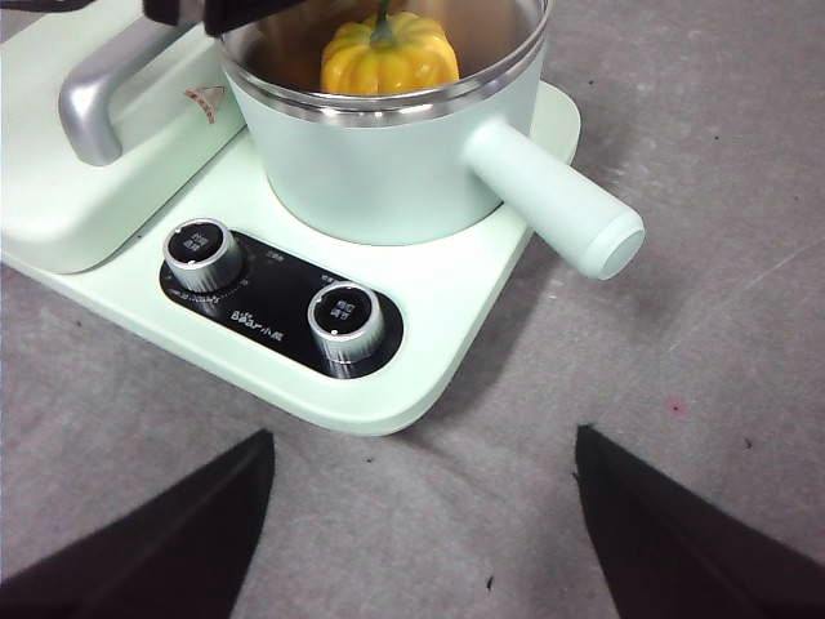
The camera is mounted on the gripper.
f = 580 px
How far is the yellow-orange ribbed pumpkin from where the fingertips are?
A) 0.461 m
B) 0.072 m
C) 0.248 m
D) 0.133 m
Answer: C
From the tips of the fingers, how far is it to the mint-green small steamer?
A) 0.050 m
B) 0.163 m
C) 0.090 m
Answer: B
